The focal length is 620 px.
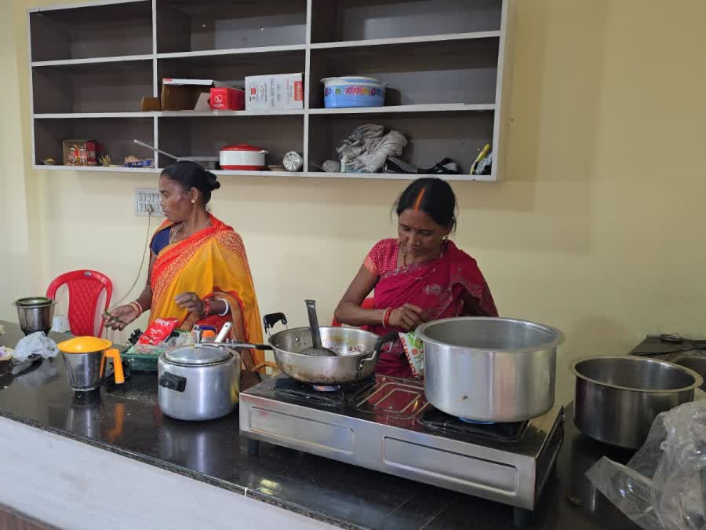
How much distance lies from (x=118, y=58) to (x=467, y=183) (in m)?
1.66

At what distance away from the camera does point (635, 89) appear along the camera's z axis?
2.31 metres

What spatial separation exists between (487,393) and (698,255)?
63.9 inches

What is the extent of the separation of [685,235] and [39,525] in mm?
2230

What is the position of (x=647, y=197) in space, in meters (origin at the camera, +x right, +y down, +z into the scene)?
(1.06, -0.24, 2.33)

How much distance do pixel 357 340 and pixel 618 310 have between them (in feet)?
4.57

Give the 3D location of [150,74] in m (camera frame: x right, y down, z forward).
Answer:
(-1.01, -0.95, 3.04)

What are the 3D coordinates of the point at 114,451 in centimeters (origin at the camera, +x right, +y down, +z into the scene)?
(-51, 40, 130)

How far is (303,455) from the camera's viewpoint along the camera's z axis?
4.14 feet

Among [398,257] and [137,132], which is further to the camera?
[137,132]

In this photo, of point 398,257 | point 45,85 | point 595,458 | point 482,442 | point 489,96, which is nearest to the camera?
point 482,442

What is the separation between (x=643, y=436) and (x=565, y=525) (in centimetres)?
29

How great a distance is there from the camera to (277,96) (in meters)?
2.56

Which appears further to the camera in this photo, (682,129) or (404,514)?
(682,129)

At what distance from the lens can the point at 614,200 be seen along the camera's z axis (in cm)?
237

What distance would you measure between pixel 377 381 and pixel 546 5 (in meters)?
1.71

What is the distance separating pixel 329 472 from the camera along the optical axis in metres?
1.20

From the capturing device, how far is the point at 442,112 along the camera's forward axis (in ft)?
7.95

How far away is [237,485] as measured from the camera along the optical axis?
1143 mm

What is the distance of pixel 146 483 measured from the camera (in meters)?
1.28

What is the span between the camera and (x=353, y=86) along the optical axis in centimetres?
241

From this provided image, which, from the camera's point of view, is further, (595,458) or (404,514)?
(595,458)

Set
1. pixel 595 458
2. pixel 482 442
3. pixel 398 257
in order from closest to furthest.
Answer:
1. pixel 482 442
2. pixel 595 458
3. pixel 398 257
